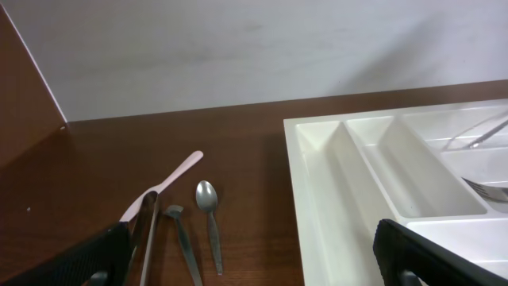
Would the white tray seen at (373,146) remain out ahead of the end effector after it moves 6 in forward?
Yes

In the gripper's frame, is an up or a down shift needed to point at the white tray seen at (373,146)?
down

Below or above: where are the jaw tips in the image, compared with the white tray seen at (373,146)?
Below

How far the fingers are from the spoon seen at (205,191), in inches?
9.7

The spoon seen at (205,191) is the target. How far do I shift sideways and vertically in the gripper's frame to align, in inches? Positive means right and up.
(-2.5, -5.0)

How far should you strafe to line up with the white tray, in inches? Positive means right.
7.5

